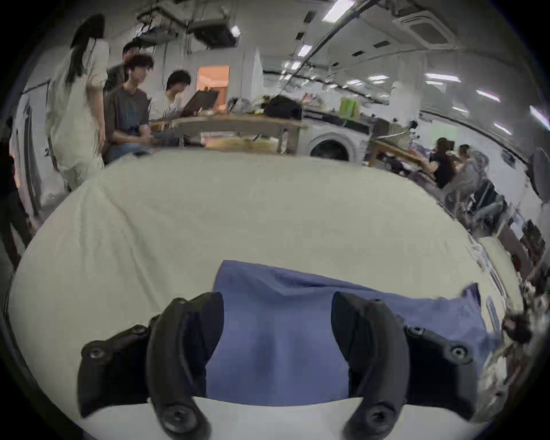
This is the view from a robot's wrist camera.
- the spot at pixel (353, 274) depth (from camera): 25.3 centimeters.
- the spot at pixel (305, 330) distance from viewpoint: 17.0 centimeters.
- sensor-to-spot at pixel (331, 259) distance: 27.5 centimeters.
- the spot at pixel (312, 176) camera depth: 59.9 centimeters.
